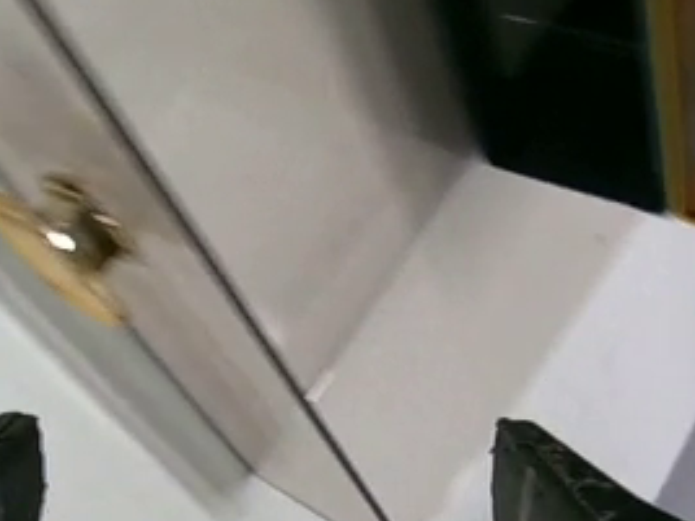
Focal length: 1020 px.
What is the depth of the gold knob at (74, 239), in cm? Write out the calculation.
Actual size ~ 1.9 cm
Endpoints: (39, 275), (103, 211)
Size in pixels = sqrt((103 - 39)**2 + (275 - 211)**2) = 91 px
Depth = focal length * actual size / size in pixels = 1020 * 1.9 / 91 = 21.3 cm
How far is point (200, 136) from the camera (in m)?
0.280
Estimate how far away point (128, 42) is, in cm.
25.0
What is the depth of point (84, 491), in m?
0.291
